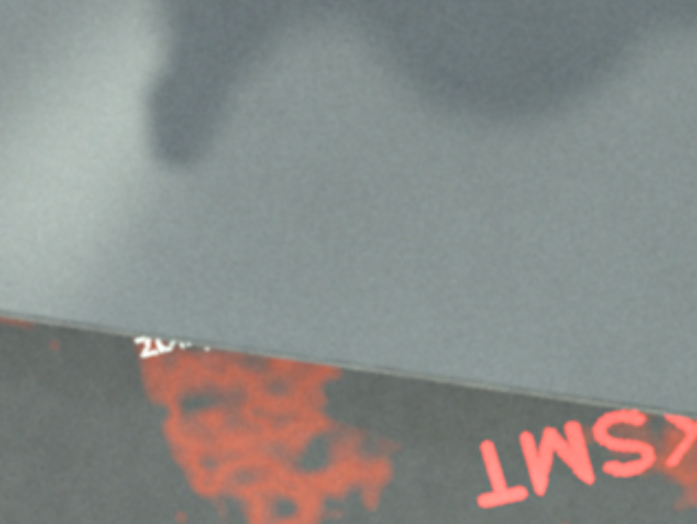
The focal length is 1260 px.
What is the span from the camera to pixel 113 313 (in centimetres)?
15.3

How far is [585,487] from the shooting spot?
168mm

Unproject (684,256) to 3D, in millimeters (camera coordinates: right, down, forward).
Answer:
(39, -1, 143)

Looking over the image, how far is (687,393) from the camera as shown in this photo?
151 mm

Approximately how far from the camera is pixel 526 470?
0.167 meters

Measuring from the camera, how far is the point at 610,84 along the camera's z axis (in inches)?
5.33

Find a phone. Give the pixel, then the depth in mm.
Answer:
(491, 104), 137 mm

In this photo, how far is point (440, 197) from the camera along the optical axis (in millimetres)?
143

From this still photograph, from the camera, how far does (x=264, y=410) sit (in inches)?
6.56

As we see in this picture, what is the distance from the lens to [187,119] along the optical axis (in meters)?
0.141

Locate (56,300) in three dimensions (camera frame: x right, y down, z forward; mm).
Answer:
(-34, 4, 152)
